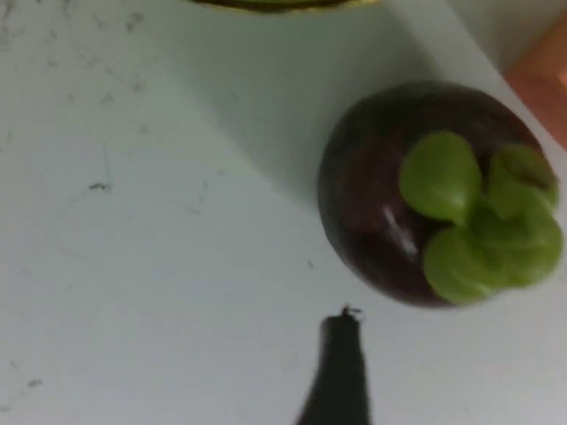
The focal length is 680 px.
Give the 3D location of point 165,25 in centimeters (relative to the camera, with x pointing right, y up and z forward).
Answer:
(-3.7, 5.8, 20.9)

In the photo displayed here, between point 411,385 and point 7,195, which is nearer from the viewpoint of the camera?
point 7,195

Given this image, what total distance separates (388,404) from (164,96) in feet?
0.42

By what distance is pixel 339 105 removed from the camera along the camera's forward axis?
21.8 cm

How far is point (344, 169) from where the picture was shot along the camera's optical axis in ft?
0.61

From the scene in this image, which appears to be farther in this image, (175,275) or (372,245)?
(175,275)

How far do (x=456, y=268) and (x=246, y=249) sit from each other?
0.252 feet

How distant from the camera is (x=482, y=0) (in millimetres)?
218

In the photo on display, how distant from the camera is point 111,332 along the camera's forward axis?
22.4cm

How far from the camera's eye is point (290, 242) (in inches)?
8.84

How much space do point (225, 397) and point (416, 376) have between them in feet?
0.21

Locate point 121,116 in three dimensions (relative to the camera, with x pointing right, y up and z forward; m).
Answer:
(-0.051, 0.031, 0.212)

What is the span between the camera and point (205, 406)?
0.760 ft

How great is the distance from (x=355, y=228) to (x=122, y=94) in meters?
0.09

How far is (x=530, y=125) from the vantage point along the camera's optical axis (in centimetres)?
22.5

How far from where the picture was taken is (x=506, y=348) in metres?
0.24

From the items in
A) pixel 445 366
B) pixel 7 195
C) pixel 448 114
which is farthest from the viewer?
pixel 445 366

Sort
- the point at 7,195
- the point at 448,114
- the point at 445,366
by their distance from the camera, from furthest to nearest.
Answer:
the point at 445,366 > the point at 7,195 > the point at 448,114

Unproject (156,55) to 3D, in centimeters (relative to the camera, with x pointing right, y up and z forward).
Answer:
(-4.0, 4.9, 21.0)

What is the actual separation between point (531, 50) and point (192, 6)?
10.7cm

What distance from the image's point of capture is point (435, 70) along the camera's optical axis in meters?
0.22

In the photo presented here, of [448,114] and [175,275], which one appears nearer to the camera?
[448,114]

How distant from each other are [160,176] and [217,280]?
0.04 meters
